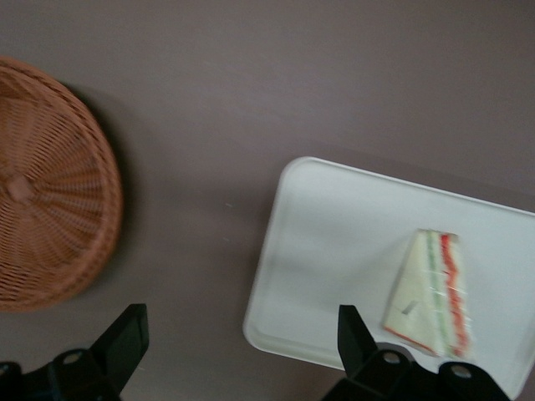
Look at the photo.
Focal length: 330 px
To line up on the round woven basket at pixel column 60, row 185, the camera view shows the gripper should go up.
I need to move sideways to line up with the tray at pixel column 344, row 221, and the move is 11cm right.
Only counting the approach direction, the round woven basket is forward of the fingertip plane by 25cm.
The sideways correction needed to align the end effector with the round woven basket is 25cm left.
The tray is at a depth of 41cm.
